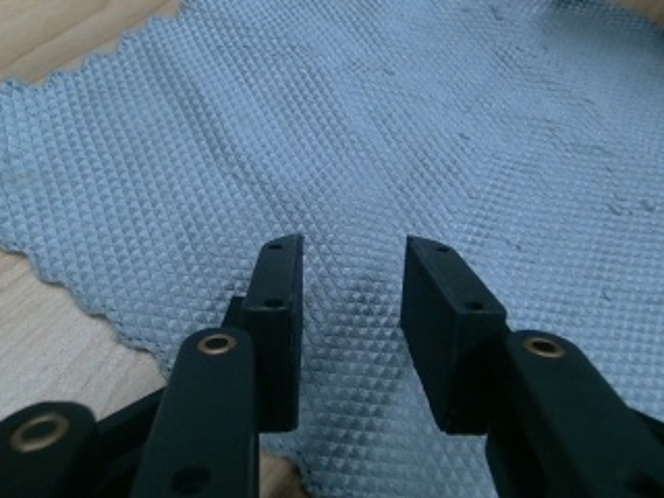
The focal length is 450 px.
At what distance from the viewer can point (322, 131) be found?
0.466 ft

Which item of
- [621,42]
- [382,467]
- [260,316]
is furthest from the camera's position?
[621,42]

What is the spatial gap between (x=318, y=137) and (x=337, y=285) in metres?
0.05

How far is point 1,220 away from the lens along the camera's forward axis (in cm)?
10.9

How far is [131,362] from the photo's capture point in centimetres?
9.8

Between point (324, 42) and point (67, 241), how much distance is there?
0.367 ft

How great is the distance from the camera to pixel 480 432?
0.247 ft

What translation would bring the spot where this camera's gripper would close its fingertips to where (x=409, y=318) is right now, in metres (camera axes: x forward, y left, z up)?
(-0.021, -0.011, -0.008)

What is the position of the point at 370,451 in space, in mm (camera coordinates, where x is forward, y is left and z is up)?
(91, -8, -41)

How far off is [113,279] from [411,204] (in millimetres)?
84

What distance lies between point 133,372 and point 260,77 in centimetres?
10.1

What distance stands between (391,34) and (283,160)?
0.257ft

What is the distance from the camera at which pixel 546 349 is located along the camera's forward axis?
0.07 metres

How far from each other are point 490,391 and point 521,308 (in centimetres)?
4.4

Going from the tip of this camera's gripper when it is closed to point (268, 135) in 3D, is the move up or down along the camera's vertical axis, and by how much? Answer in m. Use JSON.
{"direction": "up", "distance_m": 0.041}

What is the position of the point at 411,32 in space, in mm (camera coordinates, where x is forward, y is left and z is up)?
(177, -31, 85)

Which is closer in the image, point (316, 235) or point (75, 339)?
point (75, 339)

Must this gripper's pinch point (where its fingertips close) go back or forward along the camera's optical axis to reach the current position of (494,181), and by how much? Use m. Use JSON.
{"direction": "forward", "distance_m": 0.032}

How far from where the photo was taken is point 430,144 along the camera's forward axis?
0.484 ft

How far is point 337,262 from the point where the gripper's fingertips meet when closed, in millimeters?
8

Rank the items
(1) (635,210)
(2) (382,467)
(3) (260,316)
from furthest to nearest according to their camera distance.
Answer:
(1) (635,210), (2) (382,467), (3) (260,316)

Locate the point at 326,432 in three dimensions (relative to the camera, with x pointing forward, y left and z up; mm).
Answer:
(93, 1, -38)

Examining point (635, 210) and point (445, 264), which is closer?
point (445, 264)

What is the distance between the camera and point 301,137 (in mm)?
139

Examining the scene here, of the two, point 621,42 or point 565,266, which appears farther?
point 621,42

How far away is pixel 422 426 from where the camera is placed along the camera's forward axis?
0.09 meters

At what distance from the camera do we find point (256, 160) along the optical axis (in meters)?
0.13
